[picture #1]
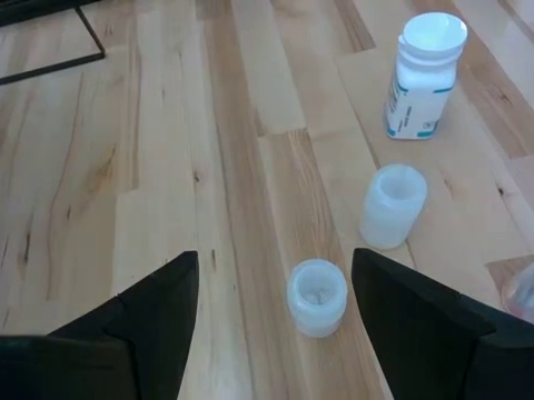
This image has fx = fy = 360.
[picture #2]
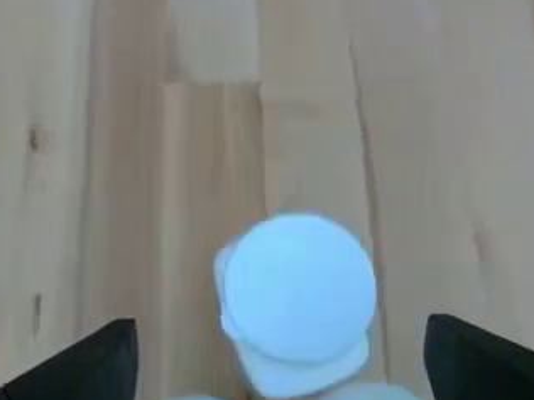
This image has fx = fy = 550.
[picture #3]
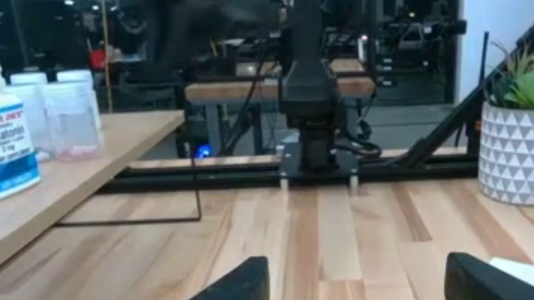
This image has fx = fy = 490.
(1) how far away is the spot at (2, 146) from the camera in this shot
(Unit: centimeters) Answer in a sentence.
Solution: Seen from the camera, the spot at (2, 146) lies at a depth of 32.5 cm.
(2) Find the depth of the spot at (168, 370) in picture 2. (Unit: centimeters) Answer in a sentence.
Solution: The range from the camera to the spot at (168, 370) in picture 2 is 20.5 cm.
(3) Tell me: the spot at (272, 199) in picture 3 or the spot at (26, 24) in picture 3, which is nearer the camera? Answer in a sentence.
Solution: The spot at (272, 199) in picture 3 and the spot at (26, 24) in picture 3 differ in depth, and the closer of them is the spot at (272, 199) in picture 3.
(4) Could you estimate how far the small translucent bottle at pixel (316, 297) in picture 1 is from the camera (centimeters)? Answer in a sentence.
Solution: The range from the camera to the small translucent bottle at pixel (316, 297) in picture 1 is 19.0 cm.
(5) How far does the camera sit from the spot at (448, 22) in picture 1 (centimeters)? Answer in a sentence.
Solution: The z-distance from the camera to the spot at (448, 22) in picture 1 is 24.3 cm.
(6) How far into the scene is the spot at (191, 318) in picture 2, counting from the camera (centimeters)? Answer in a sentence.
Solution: As far as I can tell, the spot at (191, 318) in picture 2 is 21.3 cm from the camera.
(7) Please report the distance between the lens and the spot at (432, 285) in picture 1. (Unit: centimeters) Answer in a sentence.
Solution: As far as I can tell, the spot at (432, 285) in picture 1 is 8.2 cm from the camera.
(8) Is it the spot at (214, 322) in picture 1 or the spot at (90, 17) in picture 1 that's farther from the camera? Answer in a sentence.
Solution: Seen from the camera, of the spot at (214, 322) in picture 1 and the spot at (90, 17) in picture 1 the further one is the spot at (90, 17) in picture 1.
